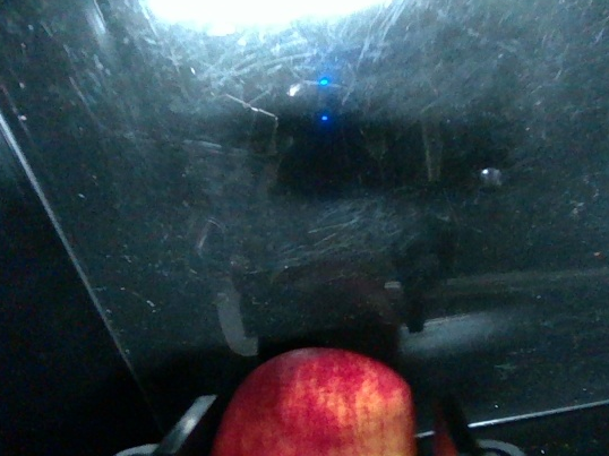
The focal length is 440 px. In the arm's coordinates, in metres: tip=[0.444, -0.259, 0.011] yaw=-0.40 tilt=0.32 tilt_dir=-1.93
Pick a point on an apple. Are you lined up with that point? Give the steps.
Apple: pixel (312, 432)
Where the gripper would land: (329, 377)
Error right in the picture ≈ -0.003 m
Error up in the picture ≈ 0.019 m, ignoring height (the point only appears below the landing spot because of the viewpoint)
Picture right, in the arm's axes = (cos(yaw), sin(yaw)) = (cos(-0.40), sin(-0.40)) = (0.921, -0.389)
Picture up, in the arm's axes = (-sin(yaw), cos(yaw)) = (0.389, 0.921)
Move = error right × picture right + error up × picture up = -0.003 × (0.921, -0.389) + 0.019 × (0.389, 0.921) = (0.005, 0.019) m
Goal = tip + move = (0.444, -0.259) + (0.005, 0.019) = (0.449, -0.240) m
Distance to move = √(0.005² + 0.019²) = 0.01965 m
Lined up (within 0.02 m)? 0.01965 < 0.02, so yes
